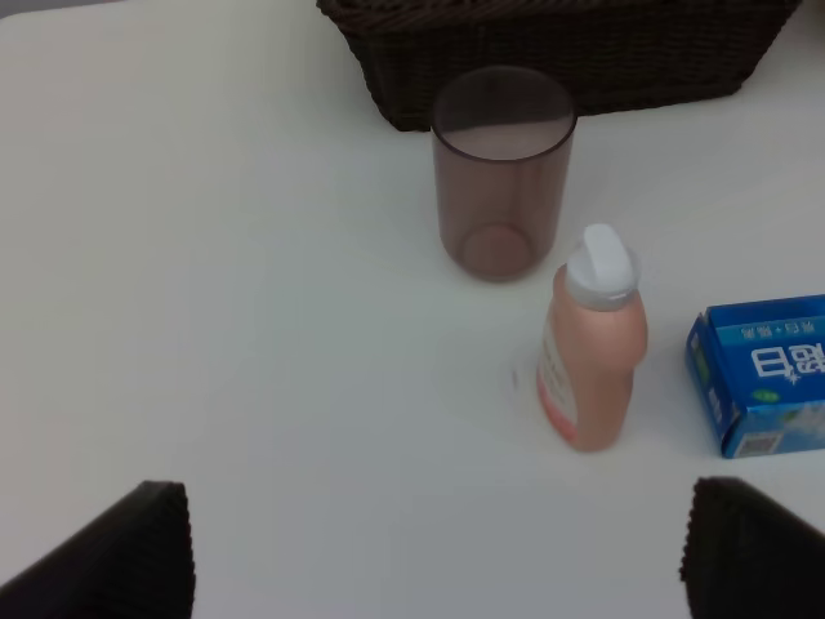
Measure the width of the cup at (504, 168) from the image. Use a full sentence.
The cup at (504, 168) measures 2.6 inches across.

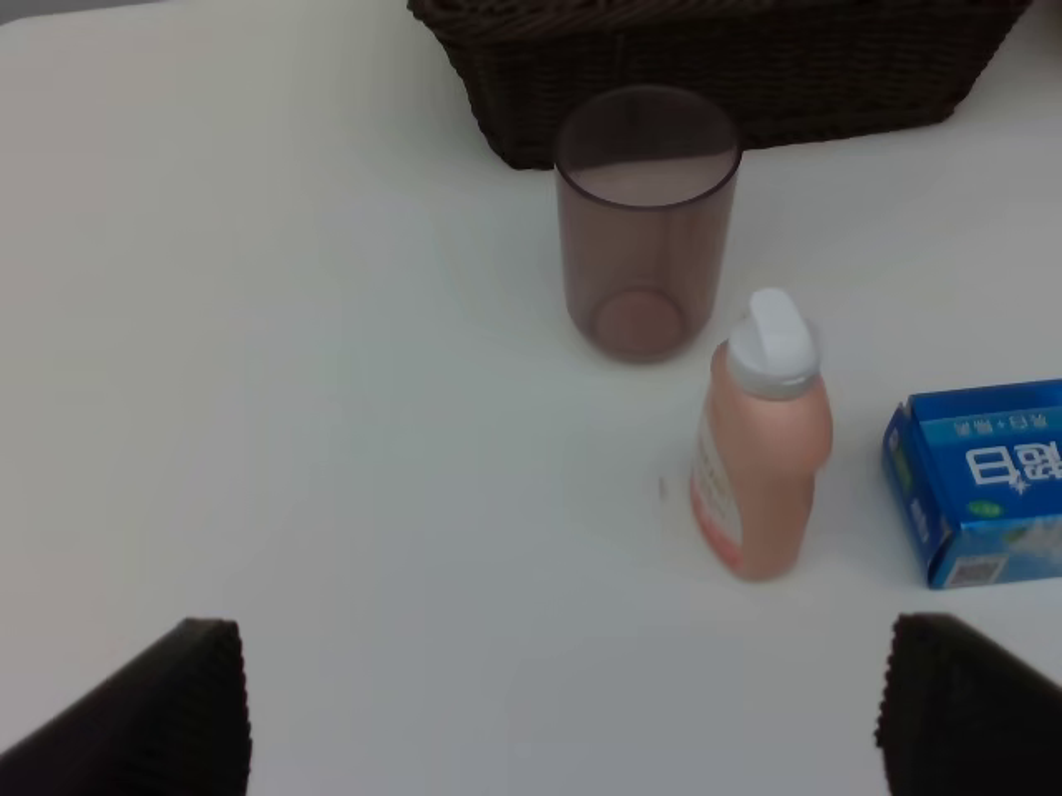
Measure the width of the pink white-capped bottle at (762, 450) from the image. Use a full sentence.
The pink white-capped bottle at (762, 450) measures 1.8 inches across.

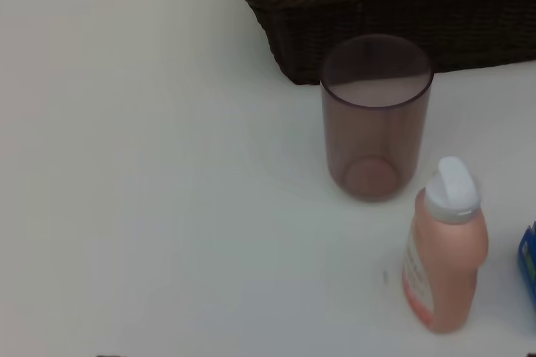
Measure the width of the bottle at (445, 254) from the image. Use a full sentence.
The bottle at (445, 254) measures 1.8 inches across.

